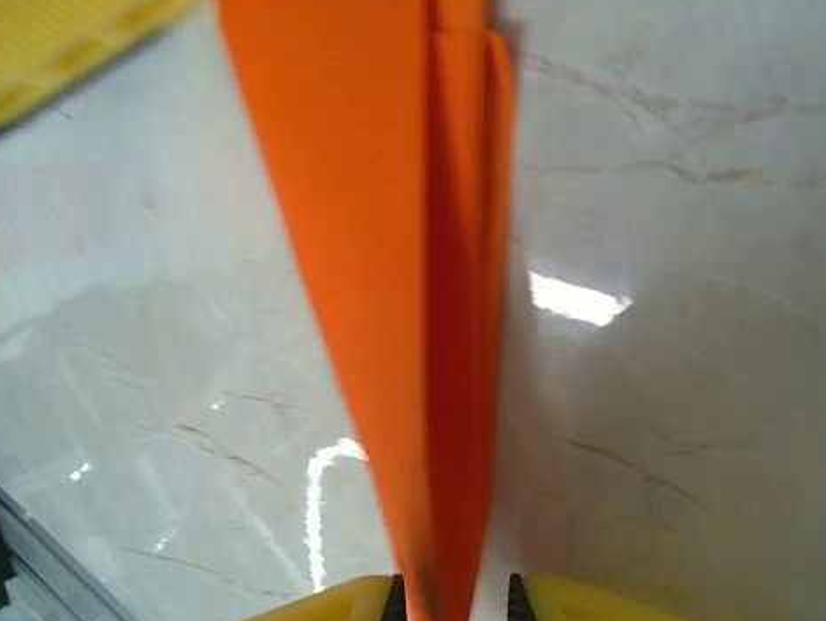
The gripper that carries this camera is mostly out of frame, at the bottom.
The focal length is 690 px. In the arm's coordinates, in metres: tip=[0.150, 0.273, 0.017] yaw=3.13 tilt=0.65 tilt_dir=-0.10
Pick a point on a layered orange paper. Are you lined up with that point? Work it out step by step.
Layered orange paper: at (373, 73)
Where the gripper would land if lowered vertically: (472, 594)
Error right in the picture ≈ -0.016 m
Error up in the picture ≈ 0.067 m
Picture right, in the arm's axes = (cos(yaw), sin(yaw)) = (cos(3.13), sin(3.13)) = (-1.000, 0.012)
Picture up, in the arm's axes = (-sin(yaw), cos(yaw)) = (-0.012, -1.000)
Move = error right × picture right + error up × picture up = -0.016 × (-1.000, 0.012) + 0.067 × (-0.012, -1.000) = (0.015, -0.067) m
Target = tip + move = (0.150, 0.273) + (0.015, -0.067) = (0.165, 0.206) m
Distance to move = √(0.015² + (-0.067)²) = 0.069 m
Lined up (within 0.02 m)? 0.069 ≥ 0.02, so no
